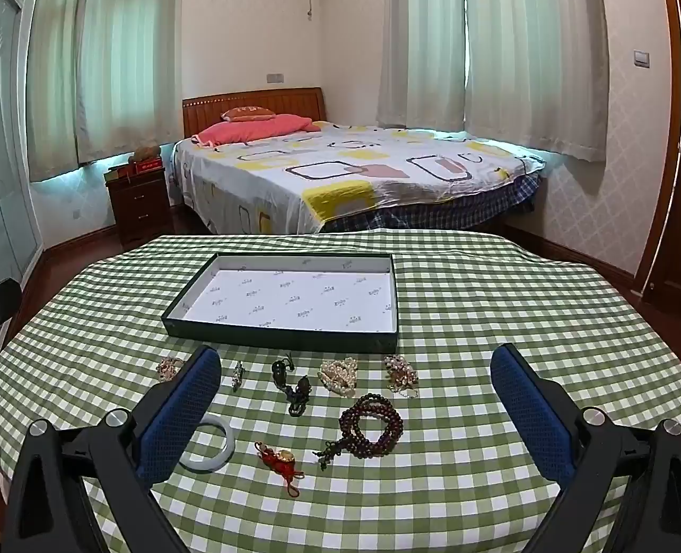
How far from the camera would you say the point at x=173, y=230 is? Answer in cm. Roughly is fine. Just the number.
220
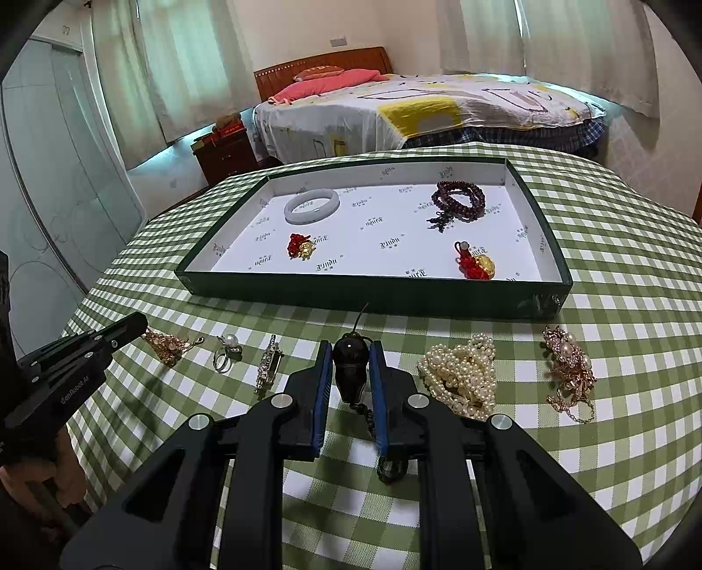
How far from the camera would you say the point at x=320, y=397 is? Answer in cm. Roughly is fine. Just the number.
8
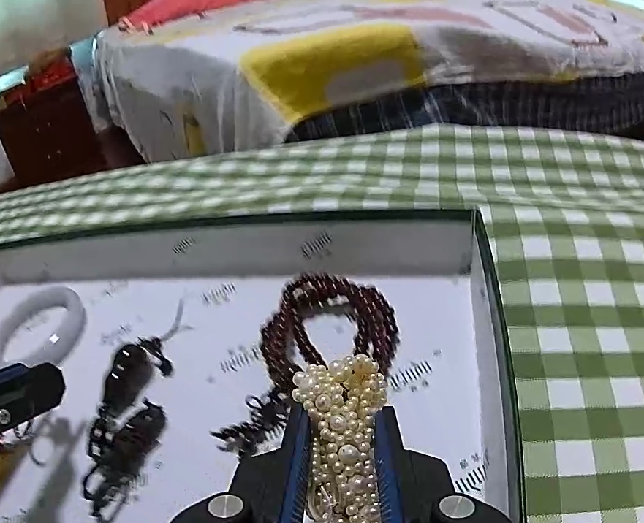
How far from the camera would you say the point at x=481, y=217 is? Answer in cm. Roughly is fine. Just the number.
19
